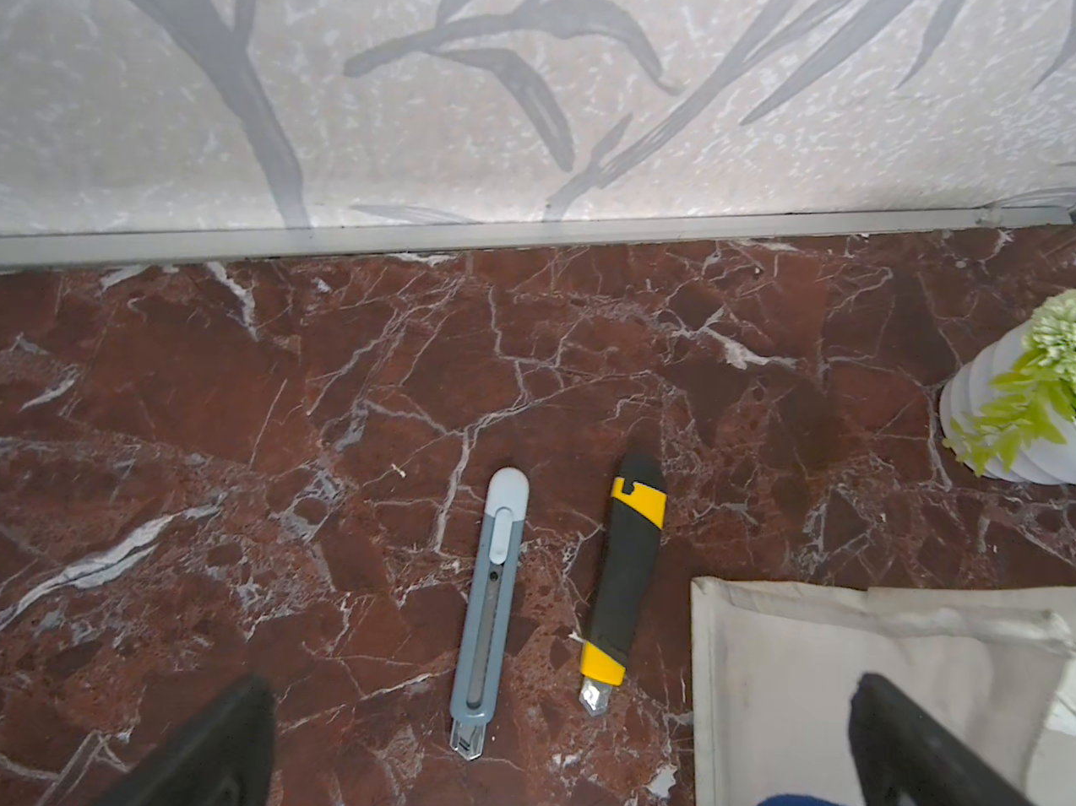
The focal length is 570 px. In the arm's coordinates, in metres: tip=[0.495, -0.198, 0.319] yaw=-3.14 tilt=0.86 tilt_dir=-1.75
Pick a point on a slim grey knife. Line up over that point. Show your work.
Slim grey knife: pixel (491, 608)
Where the gripper would land: (474, 646)
Error right in the picture ≈ 0.010 m
Error up in the picture ≈ 0.022 m
Picture right, in the arm's axes = (cos(yaw), sin(yaw)) = (cos(-3.14), sin(-3.14)) = (-1.000, -0.002)
Picture up, in the arm's axes = (-sin(yaw), cos(yaw)) = (0.002, -1.000)
Move = error right * picture right + error up * picture up = 0.010 * (-1.000, -0.002) + 0.022 * (0.002, -1.000) = (-0.010, -0.022) m
Goal = tip + move = (0.495, -0.198) + (-0.010, -0.022) = (0.485, -0.220) m
Length of the move = sqrt((-0.010)^2 + (-0.022)^2) = 0.024 m
Lined up before the move (within 0.02 m)? 0.024 >= 0.02, so no
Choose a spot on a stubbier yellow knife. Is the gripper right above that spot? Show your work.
Stubbier yellow knife: pixel (624, 573)
Where the gripper would land: (474, 646)
Error right in the picture ≈ 0.097 m
Error up in the picture ≈ 0.043 m
Picture right, in the arm's axes = (cos(yaw), sin(yaw)) = (cos(-3.14), sin(-3.14)) = (-1.000, -0.002)
Picture up, in the arm's axes = (-sin(yaw), cos(yaw)) = (0.002, -1.000)
Move = error right * picture right + error up * picture up = 0.097 * (-1.000, -0.002) + 0.043 * (0.002, -1.000) = (-0.097, -0.043) m
Goal = tip + move = (0.495, -0.198) + (-0.097, -0.043) = (0.398, -0.241) m
Length of the move = sqrt((-0.097)^2 + (-0.043)^2) = 0.106 m
Lined up (within 0.02 m)? 0.106 >= 0.02, so no
